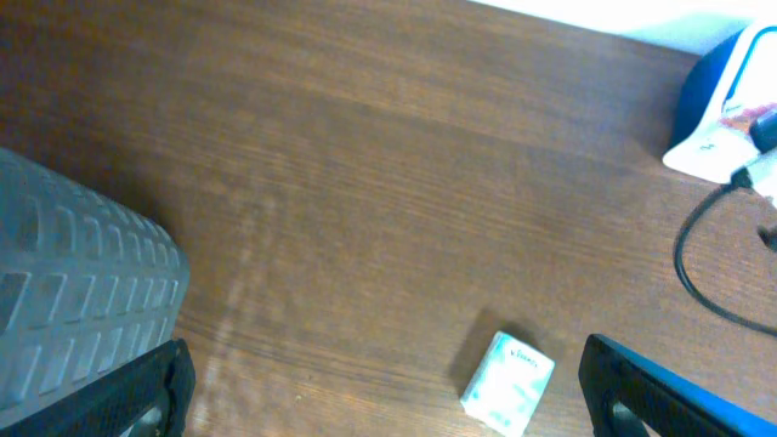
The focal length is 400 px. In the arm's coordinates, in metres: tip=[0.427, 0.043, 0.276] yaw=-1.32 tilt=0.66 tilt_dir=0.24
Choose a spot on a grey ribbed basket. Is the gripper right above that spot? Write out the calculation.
Grey ribbed basket: at (95, 266)
Where the gripper would land: (385, 315)
Offset right in the picture: about -0.166 m
Offset up in the picture: about 0.031 m
Picture right, in the arm's axes = (cos(yaw), sin(yaw)) = (cos(-1.32), sin(-1.32)) = (0.248, -0.969)
Picture up, in the arm's axes = (-sin(yaw), cos(yaw)) = (0.969, 0.248)
Move = offset right * picture right + offset up * picture up = -0.166 * (0.248, -0.969) + 0.031 * (0.969, 0.248) = (-0.011, 0.169) m
New position = tip + move = (0.427, 0.043) + (-0.011, 0.169) = (0.416, 0.212) m
Distance to move = sqrt((-0.011)^2 + 0.169^2) = 0.169 m
Lined up (within 0.02 m)? 0.169 >= 0.02, so no
